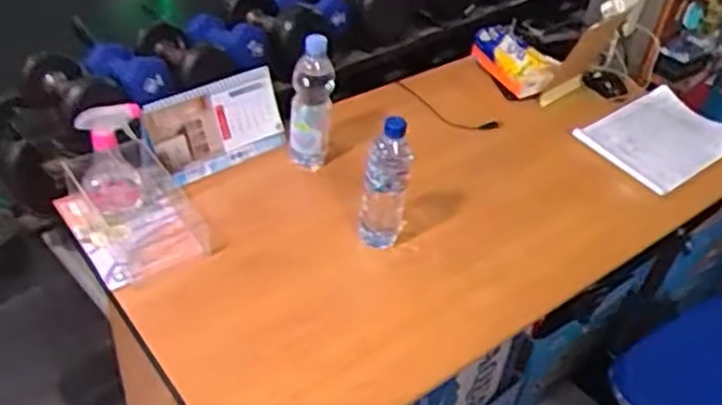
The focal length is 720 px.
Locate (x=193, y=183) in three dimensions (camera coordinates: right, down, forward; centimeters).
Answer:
(-29.3, -3.3, 125.2)

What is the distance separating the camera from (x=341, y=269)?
3.715ft

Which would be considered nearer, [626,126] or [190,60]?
[190,60]

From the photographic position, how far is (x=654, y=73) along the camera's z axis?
5.661 feet

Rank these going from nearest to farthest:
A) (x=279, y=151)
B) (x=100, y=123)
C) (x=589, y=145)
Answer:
(x=100, y=123)
(x=279, y=151)
(x=589, y=145)

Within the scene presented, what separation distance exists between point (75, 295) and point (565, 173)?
1.54 metres

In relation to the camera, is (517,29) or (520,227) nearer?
(520,227)

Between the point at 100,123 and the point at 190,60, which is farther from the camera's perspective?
the point at 190,60

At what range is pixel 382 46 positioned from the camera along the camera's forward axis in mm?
1589

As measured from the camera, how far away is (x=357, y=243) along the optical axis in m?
1.20

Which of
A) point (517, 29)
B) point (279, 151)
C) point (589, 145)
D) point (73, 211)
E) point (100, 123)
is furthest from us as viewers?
point (517, 29)

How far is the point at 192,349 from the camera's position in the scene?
3.255ft

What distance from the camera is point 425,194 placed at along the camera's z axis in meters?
1.29

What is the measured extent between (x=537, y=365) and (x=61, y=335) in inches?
54.02

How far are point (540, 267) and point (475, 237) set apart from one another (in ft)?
0.39

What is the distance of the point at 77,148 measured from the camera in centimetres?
123.3

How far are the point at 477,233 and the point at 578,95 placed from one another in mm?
585

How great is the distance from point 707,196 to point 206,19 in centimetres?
109.8

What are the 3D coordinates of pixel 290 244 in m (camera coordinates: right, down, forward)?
(-0.117, 0.070, 1.188)

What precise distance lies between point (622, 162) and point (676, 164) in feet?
0.35

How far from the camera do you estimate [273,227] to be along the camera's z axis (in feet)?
3.98

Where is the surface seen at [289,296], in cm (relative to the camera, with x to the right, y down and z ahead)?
(-10.6, 14.1, 106.7)

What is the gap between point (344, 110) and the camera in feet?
5.05
